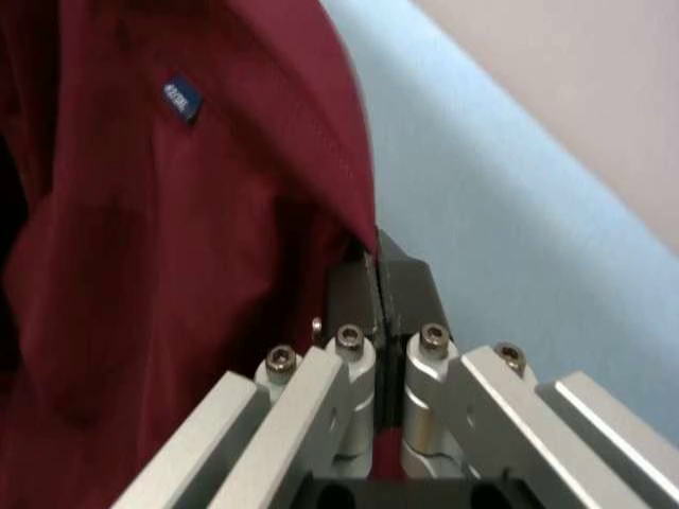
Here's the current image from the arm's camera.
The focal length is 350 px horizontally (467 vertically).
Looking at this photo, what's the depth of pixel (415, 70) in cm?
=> 45.4
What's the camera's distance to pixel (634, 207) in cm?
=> 44.9
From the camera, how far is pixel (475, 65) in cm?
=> 49.5
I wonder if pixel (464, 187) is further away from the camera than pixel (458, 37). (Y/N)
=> N
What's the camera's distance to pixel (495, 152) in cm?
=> 42.5
